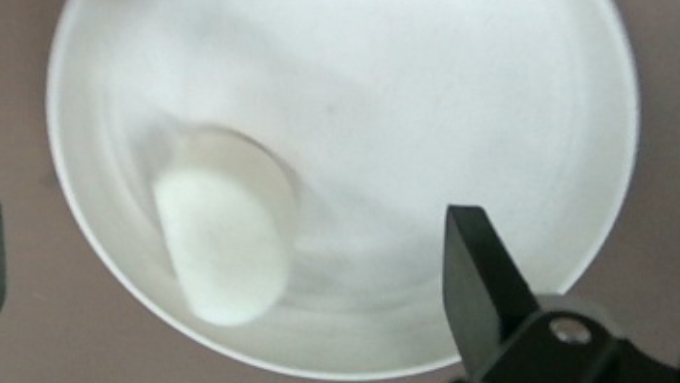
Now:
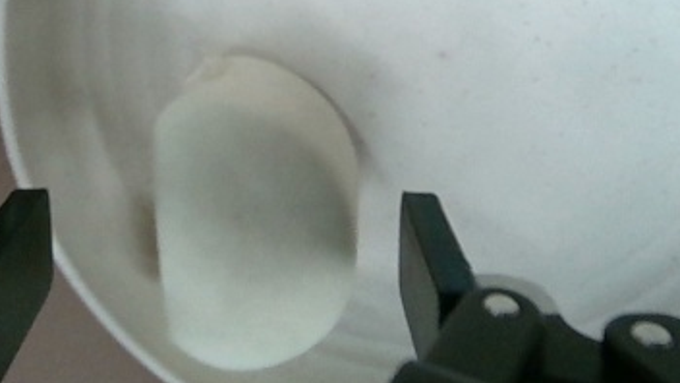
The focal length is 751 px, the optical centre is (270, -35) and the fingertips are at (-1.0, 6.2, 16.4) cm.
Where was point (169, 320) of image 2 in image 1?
[187, 300]
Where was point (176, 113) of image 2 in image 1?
[171, 178]
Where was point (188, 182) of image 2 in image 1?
[182, 219]
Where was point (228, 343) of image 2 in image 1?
[222, 309]
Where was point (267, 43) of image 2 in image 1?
[221, 119]
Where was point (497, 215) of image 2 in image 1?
[390, 203]
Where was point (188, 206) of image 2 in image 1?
[184, 233]
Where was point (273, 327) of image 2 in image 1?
[247, 296]
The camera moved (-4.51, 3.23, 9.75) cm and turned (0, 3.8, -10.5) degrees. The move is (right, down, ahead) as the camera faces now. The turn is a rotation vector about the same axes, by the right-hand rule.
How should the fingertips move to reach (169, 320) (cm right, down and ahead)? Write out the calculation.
In image 1: (187, 300)
Lens distortion: small
Without the rotation = (187, 300) rotated by (0, -3.8, 10.5) degrees = (76, 279)
Shift in x = 76 - 169 = -93 px
Pixels from centre = 76 - 270 = -194 px
Depth = (focal length × move right - pixels from centre × move ahead) / shift = (751 × (-4.51) - (-194) × 9.75) / (-93) = (-3387.01 - (-1891.5)) / (-93) = -1495.51 / (-93) = 16.1 cm
Right of the camera = (x - centre x) × depth / focal length = (169 - 270) × 16.1 / 751 = -2.2 cm
Down from the camera = (y - centre y) × depth / focal length = (320 - (-35)) × 16.1 / 751 = 7.6 cm
From the fingertips = (right, down, depth) - fingertips = (-2.2, 7.6, 16.1) - (-1.0, 6.2, 16.4) = (-1.2, 1.4, -0.3) cm
Is that point where the fingertips would close? maybe
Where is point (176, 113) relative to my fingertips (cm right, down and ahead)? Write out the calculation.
In image 1: (171, 178)
Lens distortion: small
Without the rotation = (171, 178) rotated by (0, -3.8, 10.5) degrees = (82, 154)
Shift in x = 82 - 176 = -94 px
Pixels from centre = 82 - 270 = -188 px
Depth = (focal length × move right - pixels from centre × move ahead) / shift = (751 × (-4.51) - (-188) × 9.75) / (-94) = (-3387.01 - (-1833)) / (-94) = -1554.01 / (-94) = 16.5 cm
Right of the camera = (x - centre x) × depth / focal length = (176 - 270) × 16.5 / 751 = -2.1 cm
Down from the camera = (y - centre y) × depth / focal length = (113 - (-35)) × 16.5 / 751 = 3.3 cm
From the fingertips = (right, down, depth) - fingertips = (-2.1, 3.3, 16.5) - (-1.0, 6.2, 16.4) = (-1.1, -2.9, 0.1) cm
Is that point where the fingertips would close? no
